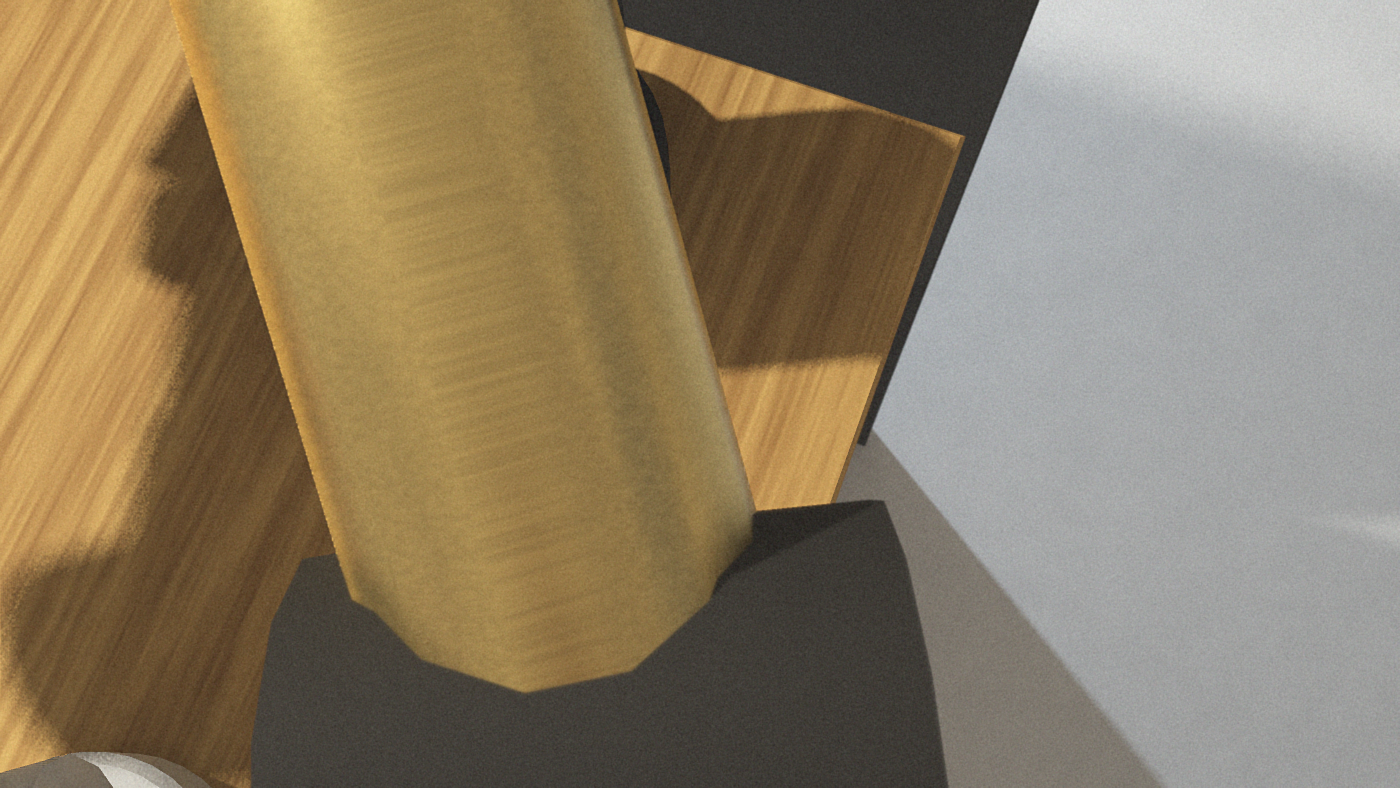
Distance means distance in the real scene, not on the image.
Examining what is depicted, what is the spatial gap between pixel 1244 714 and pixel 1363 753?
107 mm

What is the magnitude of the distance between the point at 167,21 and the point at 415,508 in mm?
455

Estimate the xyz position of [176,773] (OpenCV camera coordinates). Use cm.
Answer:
(-18.8, 13.6, 48.0)

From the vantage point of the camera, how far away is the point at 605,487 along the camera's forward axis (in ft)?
0.719

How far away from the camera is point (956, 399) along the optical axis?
1.291 meters

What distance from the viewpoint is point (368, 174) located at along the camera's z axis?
0.211 metres

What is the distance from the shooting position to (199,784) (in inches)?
19.15

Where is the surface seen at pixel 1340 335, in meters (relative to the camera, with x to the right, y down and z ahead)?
(0.624, -0.057, 1.300)

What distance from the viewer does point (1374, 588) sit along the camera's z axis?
1231 millimetres

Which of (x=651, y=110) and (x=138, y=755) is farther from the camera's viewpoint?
(x=651, y=110)

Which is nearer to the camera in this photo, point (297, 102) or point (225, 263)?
point (297, 102)

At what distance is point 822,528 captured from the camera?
0.801 feet

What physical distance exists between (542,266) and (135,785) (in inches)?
13.40

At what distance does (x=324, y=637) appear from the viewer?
228 mm

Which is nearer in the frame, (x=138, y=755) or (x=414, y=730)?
(x=414, y=730)

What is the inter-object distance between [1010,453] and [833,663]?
109.2 centimetres

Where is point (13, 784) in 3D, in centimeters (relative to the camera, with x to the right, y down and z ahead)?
(-19.1, 10.9, 37.1)

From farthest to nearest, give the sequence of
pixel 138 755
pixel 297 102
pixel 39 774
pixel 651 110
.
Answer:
pixel 651 110 > pixel 138 755 > pixel 39 774 > pixel 297 102

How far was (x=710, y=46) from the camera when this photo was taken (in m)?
0.683

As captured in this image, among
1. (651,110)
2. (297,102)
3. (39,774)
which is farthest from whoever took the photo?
(651,110)

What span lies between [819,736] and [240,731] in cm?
35.6

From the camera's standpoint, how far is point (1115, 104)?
1.376 meters

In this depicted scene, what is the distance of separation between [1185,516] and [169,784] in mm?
1016
